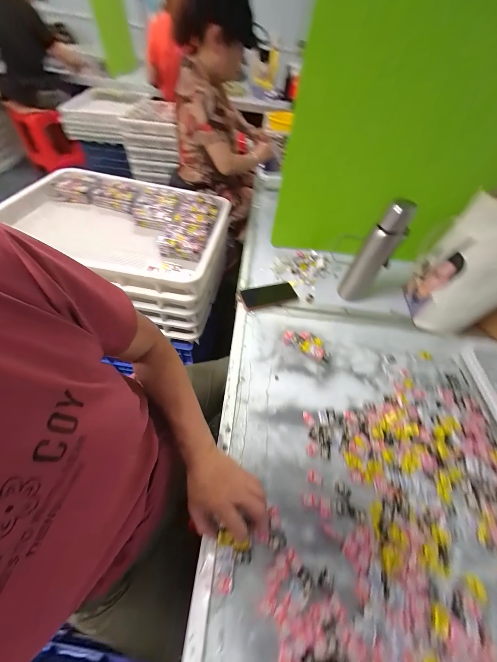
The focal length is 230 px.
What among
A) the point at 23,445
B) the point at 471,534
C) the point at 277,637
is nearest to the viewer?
the point at 23,445

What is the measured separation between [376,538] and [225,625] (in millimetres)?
252

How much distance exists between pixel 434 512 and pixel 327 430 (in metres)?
0.21

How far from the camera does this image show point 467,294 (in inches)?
22.21

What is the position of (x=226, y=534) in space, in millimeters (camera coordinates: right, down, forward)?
(-35, 316, 358)

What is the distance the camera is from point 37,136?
73.79 inches

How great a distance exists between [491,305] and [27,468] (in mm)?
867

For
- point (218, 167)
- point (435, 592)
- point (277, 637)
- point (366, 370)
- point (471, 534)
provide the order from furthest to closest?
point (218, 167), point (366, 370), point (471, 534), point (435, 592), point (277, 637)

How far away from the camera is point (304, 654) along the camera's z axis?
0.30m

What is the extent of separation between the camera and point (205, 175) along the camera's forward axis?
1.01 metres

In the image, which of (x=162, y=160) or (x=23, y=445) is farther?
(x=162, y=160)

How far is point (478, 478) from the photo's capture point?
17.06 inches

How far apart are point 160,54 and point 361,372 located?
2281 mm

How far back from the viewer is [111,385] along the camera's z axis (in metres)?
0.25

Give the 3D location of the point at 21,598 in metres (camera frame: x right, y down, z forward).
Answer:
(-0.166, 0.196, 0.169)

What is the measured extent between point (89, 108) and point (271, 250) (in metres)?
1.84

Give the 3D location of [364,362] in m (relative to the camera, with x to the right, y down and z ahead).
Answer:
(0.293, 0.080, 0.584)

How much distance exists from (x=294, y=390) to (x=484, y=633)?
0.42 metres

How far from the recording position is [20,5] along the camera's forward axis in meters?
1.49

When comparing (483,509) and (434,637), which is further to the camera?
(483,509)

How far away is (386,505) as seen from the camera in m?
0.40

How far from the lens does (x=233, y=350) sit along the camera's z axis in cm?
56.6

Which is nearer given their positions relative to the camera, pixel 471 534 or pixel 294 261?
pixel 471 534
